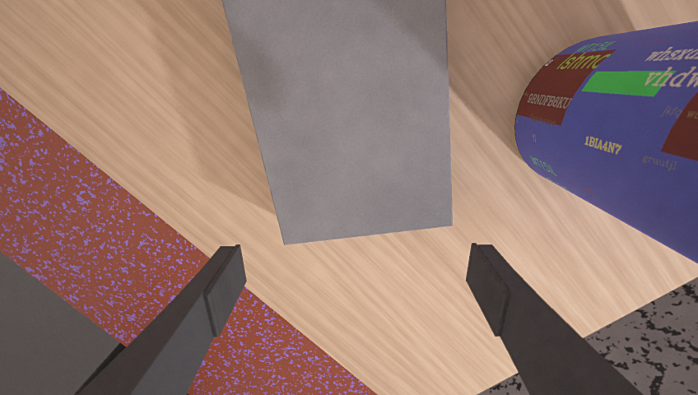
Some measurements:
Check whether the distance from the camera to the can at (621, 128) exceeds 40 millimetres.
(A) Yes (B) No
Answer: A
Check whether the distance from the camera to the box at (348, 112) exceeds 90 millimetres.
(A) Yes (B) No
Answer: A
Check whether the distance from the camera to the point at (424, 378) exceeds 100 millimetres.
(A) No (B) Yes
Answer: B
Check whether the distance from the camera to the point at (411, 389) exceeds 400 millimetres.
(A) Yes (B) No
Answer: B
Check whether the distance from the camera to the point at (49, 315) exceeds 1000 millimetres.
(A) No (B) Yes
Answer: B
